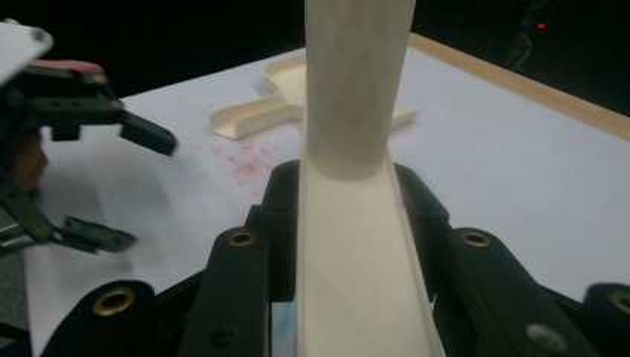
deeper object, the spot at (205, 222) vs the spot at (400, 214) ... The spot at (205, 222).
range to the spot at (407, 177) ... 9.6 cm.
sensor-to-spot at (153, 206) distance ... 25.1 cm.
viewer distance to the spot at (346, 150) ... 9.3 cm.
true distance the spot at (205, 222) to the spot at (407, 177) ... 18.4 cm.
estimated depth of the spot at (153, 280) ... 20.7 cm.
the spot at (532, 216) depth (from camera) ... 24.9 cm.
